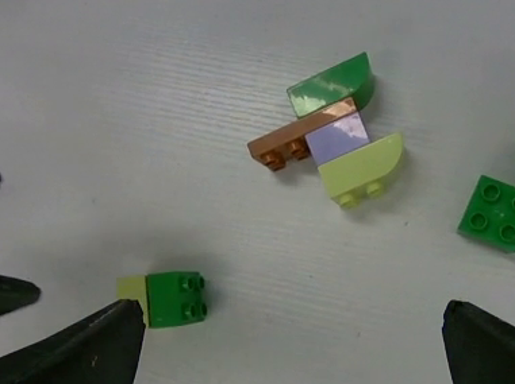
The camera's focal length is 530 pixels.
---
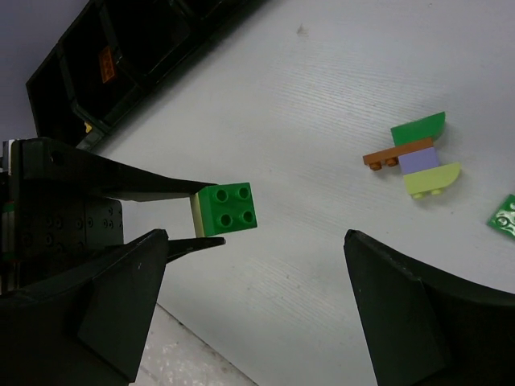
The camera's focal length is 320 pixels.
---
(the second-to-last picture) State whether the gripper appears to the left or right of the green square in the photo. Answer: Left
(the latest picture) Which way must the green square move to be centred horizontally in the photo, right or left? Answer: Left
